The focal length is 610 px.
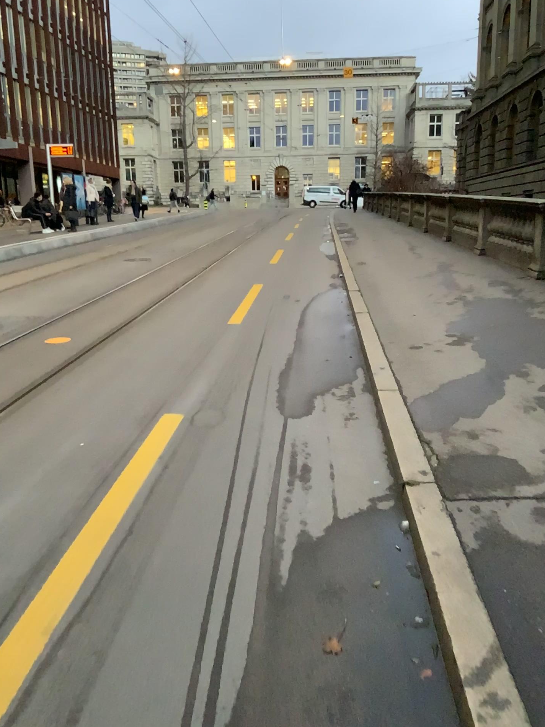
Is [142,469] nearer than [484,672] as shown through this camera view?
No

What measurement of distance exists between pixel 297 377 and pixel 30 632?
310cm

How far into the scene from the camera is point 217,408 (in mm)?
4316

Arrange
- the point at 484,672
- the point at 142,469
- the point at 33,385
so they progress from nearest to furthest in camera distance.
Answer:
the point at 484,672
the point at 142,469
the point at 33,385

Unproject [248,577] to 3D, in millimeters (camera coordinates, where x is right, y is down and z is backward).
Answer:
(-93, 850, -2430)

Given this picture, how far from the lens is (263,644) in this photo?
81.7 inches

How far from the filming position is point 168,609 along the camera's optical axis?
7.39ft

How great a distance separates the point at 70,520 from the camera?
2.88m

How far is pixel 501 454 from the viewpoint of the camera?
3236 mm

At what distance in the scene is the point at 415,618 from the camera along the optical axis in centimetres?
216

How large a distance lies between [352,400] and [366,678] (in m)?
2.60

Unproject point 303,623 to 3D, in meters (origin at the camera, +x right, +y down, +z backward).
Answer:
(0.11, 0.92, -2.16)

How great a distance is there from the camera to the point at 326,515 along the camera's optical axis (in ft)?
9.46

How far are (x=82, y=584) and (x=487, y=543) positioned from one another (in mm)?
1609

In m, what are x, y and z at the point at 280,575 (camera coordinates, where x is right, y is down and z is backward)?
(0.03, 0.84, -2.44)

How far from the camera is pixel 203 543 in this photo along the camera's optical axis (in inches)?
105

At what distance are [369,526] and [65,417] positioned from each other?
238cm

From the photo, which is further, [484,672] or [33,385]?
[33,385]

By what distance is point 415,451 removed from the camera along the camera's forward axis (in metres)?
3.34

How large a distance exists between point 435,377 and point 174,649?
3.00 meters

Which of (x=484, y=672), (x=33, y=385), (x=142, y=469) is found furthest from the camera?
(x=33, y=385)

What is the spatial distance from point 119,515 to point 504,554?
5.61ft
